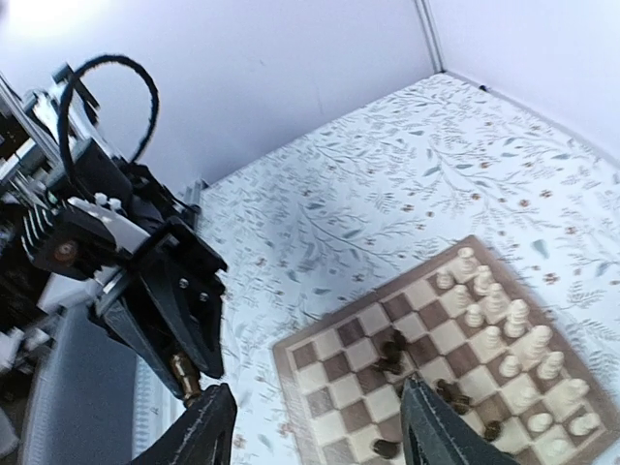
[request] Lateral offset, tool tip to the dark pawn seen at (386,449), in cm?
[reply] 6.5 cm right.
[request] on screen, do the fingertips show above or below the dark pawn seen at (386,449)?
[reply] In the image, the fingertips are above the dark pawn seen at (386,449).
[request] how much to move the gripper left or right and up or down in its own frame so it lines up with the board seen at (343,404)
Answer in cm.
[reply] You'd move 3.1 cm right and 19.8 cm down.
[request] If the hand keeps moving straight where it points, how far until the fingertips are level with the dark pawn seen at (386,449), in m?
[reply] Roughly 0.076 m.
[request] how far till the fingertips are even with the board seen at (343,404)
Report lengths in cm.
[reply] Something like 13.4 cm.
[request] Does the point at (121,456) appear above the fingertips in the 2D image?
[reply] No.
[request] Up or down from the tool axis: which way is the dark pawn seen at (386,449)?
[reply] It's down.
